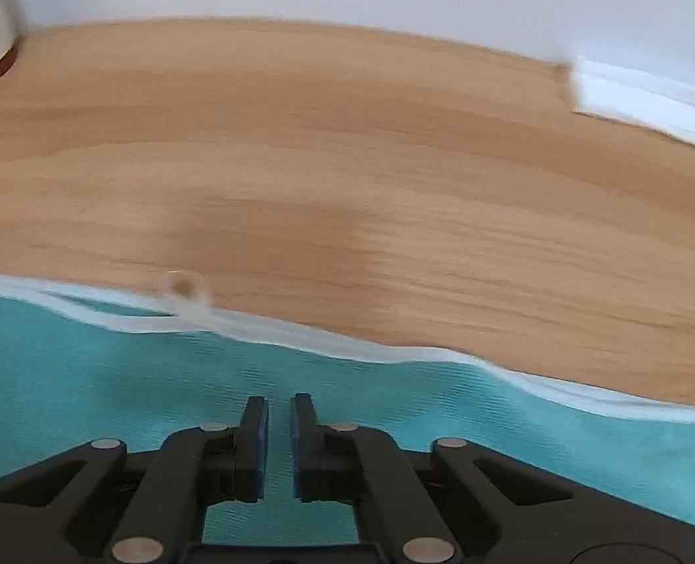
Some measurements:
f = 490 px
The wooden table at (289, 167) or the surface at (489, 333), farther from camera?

the wooden table at (289, 167)

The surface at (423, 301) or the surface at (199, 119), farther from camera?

the surface at (199, 119)

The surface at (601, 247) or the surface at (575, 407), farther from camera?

the surface at (601, 247)

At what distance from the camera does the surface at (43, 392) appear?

7.0 inches

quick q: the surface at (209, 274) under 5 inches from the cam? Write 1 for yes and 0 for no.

0

